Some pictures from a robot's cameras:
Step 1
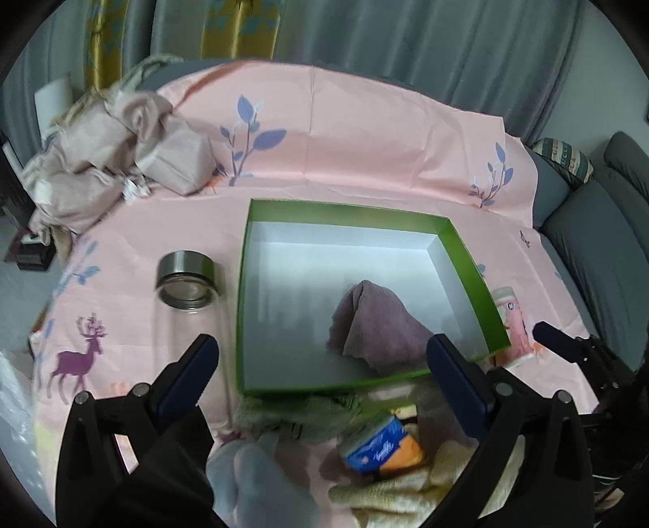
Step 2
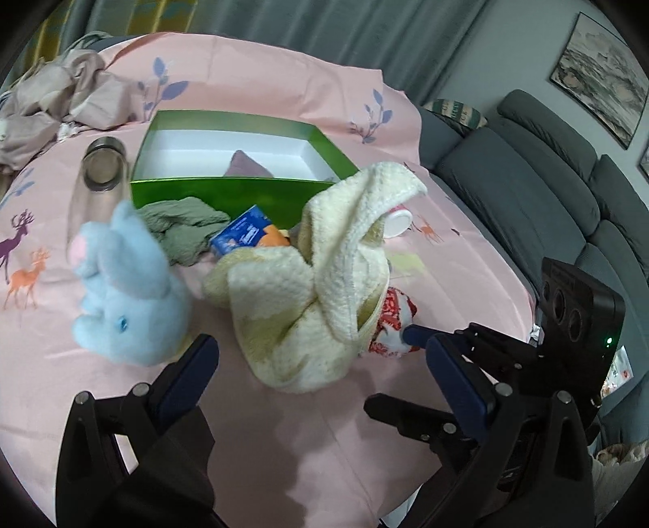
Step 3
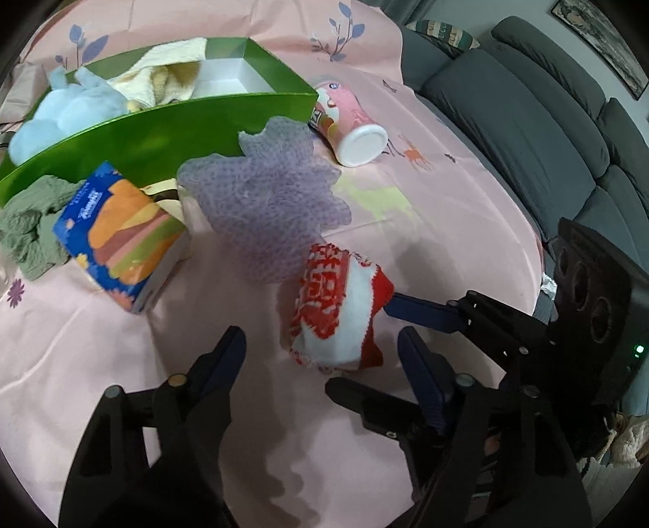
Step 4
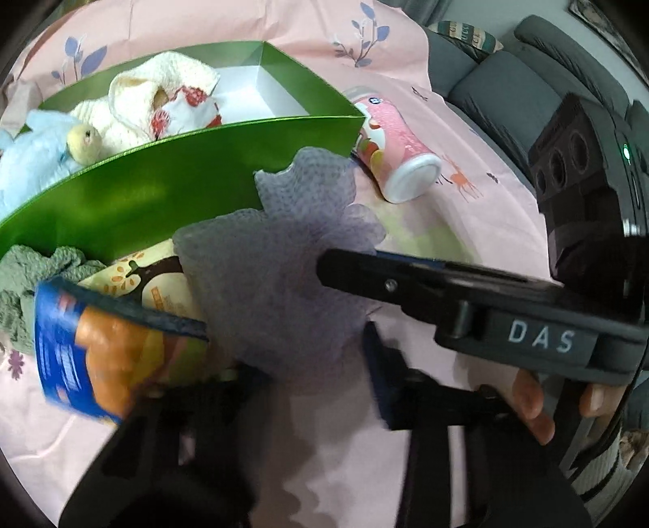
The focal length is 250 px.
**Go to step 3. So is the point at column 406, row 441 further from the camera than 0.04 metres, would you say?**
yes

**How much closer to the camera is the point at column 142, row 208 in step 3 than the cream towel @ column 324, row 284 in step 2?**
0.052 metres

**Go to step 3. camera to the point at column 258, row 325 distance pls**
0.138 metres

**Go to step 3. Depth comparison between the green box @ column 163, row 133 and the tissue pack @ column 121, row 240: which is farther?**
the green box

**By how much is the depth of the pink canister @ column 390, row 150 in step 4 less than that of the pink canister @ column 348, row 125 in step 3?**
0.035 metres

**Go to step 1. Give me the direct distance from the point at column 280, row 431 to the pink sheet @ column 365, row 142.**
0.466 metres

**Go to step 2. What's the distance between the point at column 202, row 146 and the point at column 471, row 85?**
1.562 metres

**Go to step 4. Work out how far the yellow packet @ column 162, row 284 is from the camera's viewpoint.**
0.095 metres

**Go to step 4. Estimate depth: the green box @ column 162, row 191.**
0.099 metres

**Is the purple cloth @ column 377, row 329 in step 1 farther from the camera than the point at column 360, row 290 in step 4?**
yes

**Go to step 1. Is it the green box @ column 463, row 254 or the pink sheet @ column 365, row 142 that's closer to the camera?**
the green box

